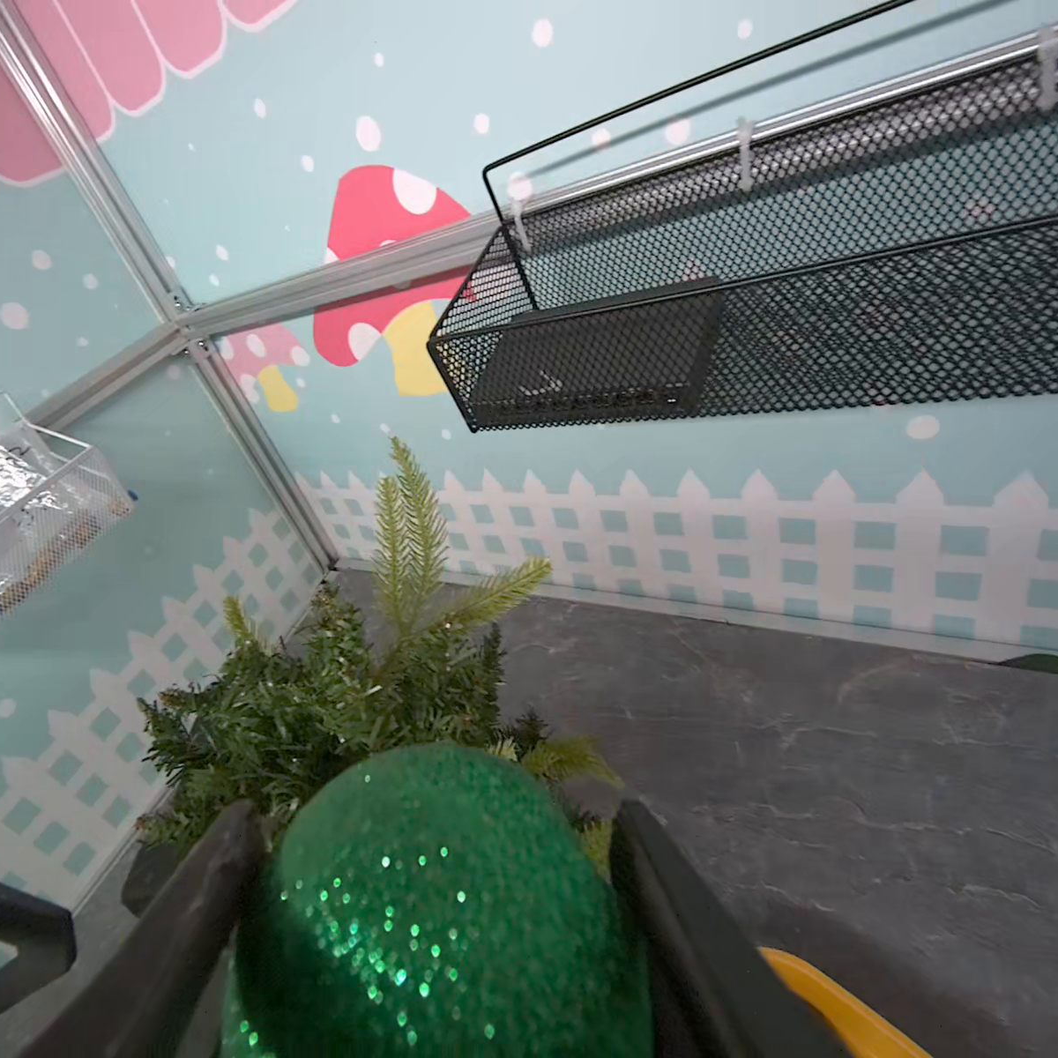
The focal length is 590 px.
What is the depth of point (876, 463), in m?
0.50
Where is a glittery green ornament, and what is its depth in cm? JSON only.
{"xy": [435, 931], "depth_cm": 6.6}
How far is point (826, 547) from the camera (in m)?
0.56
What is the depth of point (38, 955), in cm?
19.3
